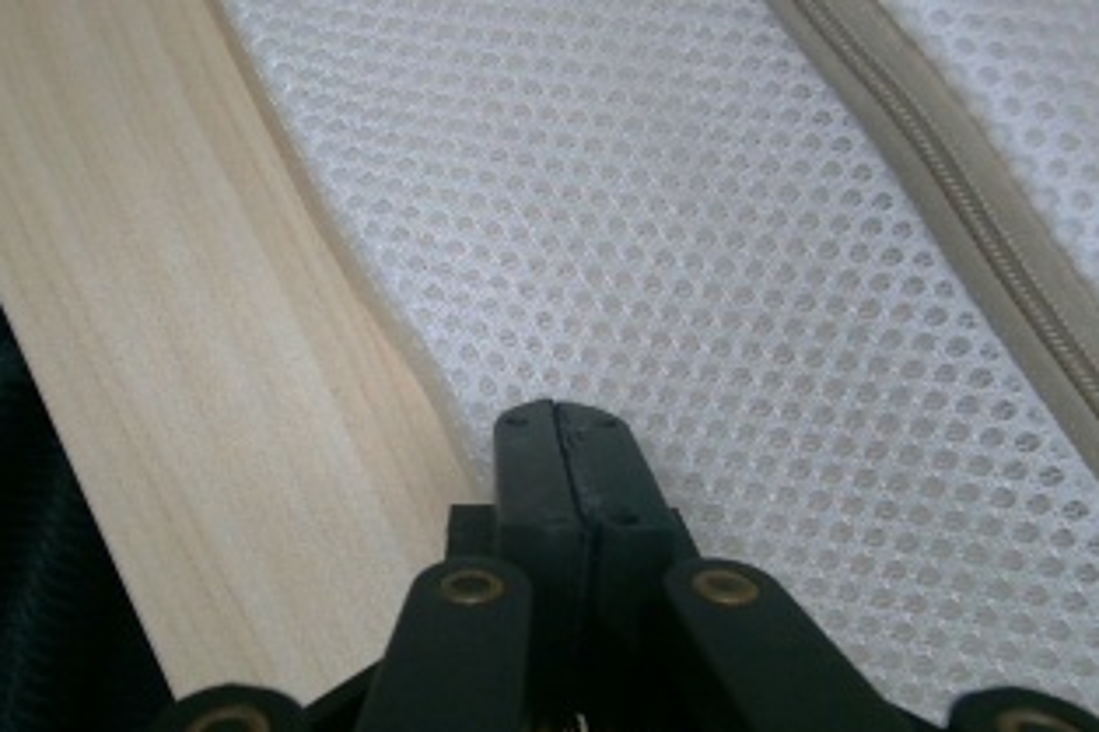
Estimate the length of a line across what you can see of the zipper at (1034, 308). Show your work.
Real size ≈ 1.3 cm
Opposite edges: (1000, 333), (1080, 277)
Size in the image = √((1080 - 1000)² + (333 - 277)²) = 98 px
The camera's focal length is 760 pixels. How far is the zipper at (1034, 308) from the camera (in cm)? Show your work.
Depth = focal length × real size / size in the image = 760 × 1.3 / 98 = 10.1 cm
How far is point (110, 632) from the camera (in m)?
0.142
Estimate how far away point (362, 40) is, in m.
0.124
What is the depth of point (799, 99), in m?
0.113
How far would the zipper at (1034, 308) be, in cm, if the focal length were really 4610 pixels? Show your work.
Depth = focal length × real size / size in the image = 4610 × 1.3 / 98 = 61.2 cm
